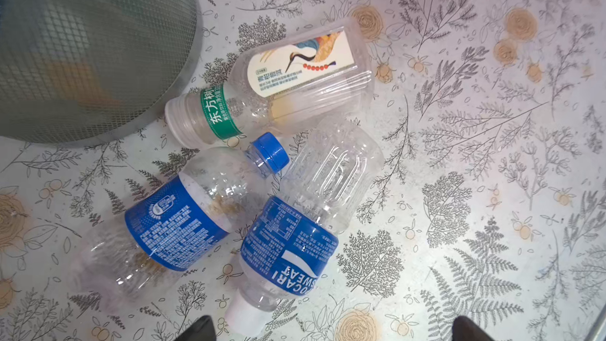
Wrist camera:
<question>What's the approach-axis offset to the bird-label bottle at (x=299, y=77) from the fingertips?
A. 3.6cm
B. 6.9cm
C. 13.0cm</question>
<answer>C.</answer>
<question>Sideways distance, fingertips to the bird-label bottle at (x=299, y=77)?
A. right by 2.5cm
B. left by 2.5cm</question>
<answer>B.</answer>
